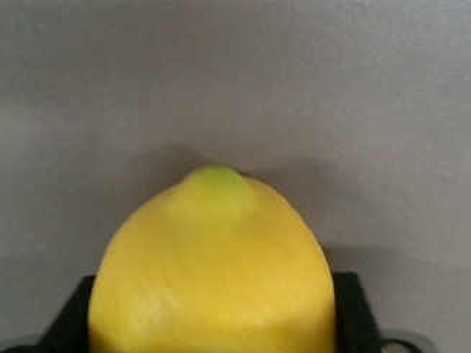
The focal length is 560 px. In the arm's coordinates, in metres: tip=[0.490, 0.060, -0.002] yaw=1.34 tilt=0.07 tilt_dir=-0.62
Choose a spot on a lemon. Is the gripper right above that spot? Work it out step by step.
Lemon: at (211, 319)
Going straight down, the gripper lands at: (220, 297)
Offset right in the picture ≈ 0.002 m
Offset up in the picture ≈ 0.019 m (as if seen from straight overhead; perspective puts the point's pixel below the landing spot)
Picture right, in the arm's axes = (cos(yaw), sin(yaw)) = (cos(1.34), sin(1.34)) = (0.229, 0.973)
Picture up, in the arm's axes = (-sin(yaw), cos(yaw)) = (-0.973, 0.229)
Move = offset right × picture right + offset up × picture up = 0.002 × (0.229, 0.973) + 0.019 × (-0.973, 0.229) = (-0.018, 0.006) m
Target = tip + move = (0.490, 0.060) + (-0.018, 0.006) = (0.472, 0.066) m
Length of the move = √((-0.018)² + 0.006²) = 0.019 m
Lined up (within 0.02 m)? 0.019 < 0.02, so yes
